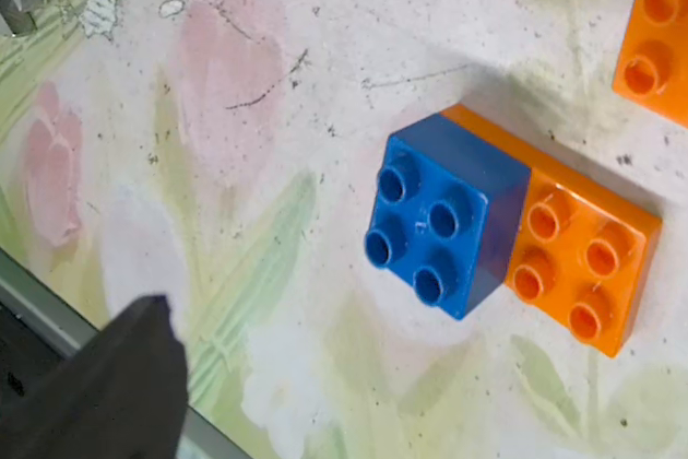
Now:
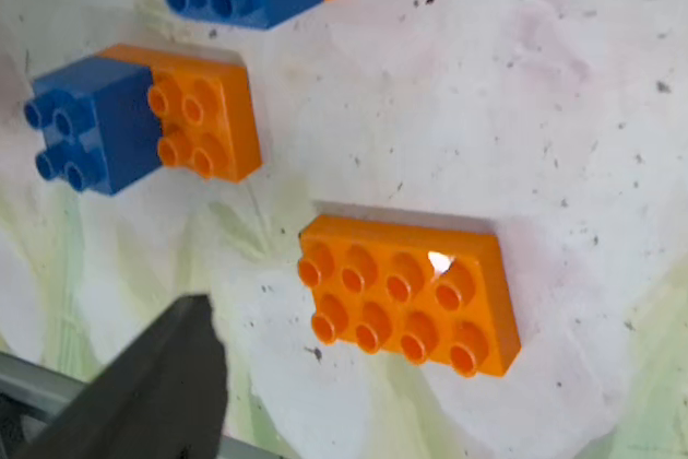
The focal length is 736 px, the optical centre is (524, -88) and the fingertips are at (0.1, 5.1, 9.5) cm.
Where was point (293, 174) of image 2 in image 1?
[677, 369]
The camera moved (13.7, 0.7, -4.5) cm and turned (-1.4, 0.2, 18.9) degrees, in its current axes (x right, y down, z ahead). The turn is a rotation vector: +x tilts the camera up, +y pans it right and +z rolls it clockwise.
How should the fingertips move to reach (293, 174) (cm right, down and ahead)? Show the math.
Match in image 1: (677, 369)
Lens distortion: small
Without the rotation = (677, 369) rotated by (1.4, -0.2, -18.9) degrees = (807, 272)
Disparity in x = 807 - 293 = 514 px
Pixels from centre = 807 - 524 = 283 px
Depth = (focal length * move right - pixels from centre * move ahead) / disparity = (736 * 13.7 - 283 * (-4.5)) / 514 = (10083.2 - (-1273.5)) / 514 = 11356.7 / 514 = 22.1 cm
Right of the camera ≈ -7.0 cm
Down from the camera ≈ 7.4 cm
Offset = (right, down, depth) - fingertips = (-7.0, 7.4, 22.1) - (0.1, 5.1, 9.5) = (-7.1, 2.3, 12.6) cm
Between the fingers? no
